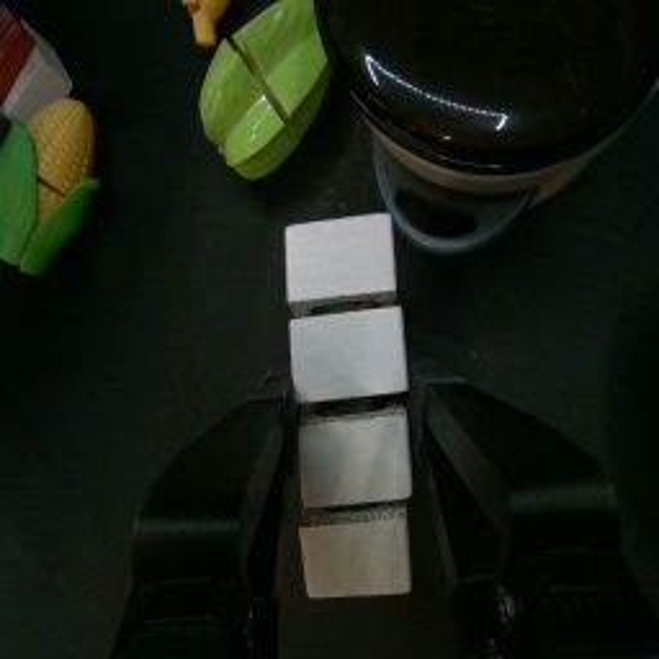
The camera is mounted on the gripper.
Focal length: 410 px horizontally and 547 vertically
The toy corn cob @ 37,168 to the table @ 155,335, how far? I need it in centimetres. 8.5 cm
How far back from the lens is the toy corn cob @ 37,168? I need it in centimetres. 20.2 cm
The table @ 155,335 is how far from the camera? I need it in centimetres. 21.4 cm
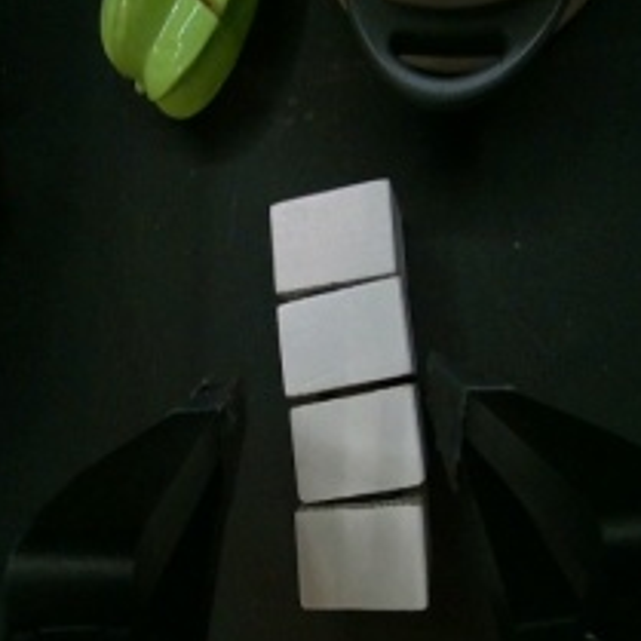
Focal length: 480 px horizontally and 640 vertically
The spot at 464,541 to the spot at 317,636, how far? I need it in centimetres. 5.7 cm
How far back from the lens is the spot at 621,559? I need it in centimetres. 7.1 cm
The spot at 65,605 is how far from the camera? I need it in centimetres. 6.9 cm
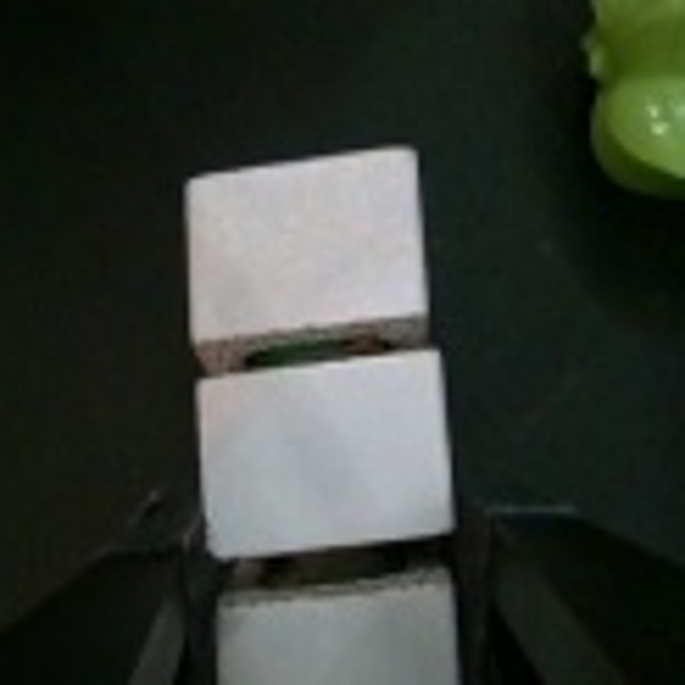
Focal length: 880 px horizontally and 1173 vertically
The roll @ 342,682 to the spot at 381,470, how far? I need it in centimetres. 2.3 cm
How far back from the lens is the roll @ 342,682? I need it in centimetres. 12.2 cm
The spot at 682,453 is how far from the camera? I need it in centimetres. 15.9 cm
